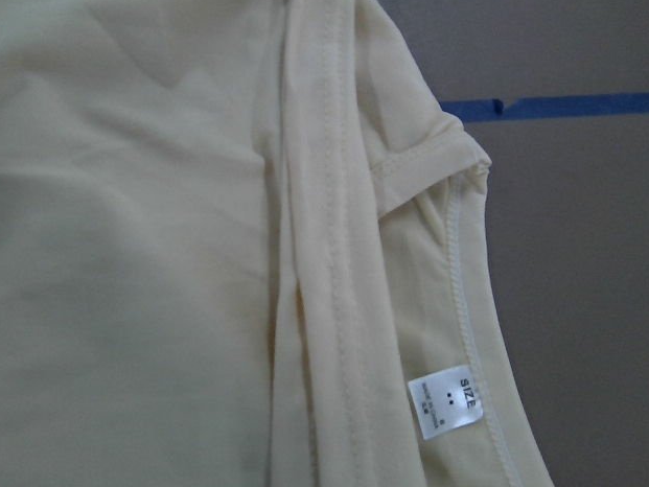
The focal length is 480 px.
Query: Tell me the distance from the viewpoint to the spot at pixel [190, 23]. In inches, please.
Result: 8 in
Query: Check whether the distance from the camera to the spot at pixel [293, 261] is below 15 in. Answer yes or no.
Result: Yes
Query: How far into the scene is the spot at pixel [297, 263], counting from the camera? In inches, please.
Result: 7 in
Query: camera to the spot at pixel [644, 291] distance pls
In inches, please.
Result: 8 in
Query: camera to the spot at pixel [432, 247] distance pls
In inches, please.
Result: 7 in
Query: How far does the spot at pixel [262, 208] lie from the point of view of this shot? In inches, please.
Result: 7 in
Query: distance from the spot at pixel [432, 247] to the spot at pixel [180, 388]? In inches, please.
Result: 4 in
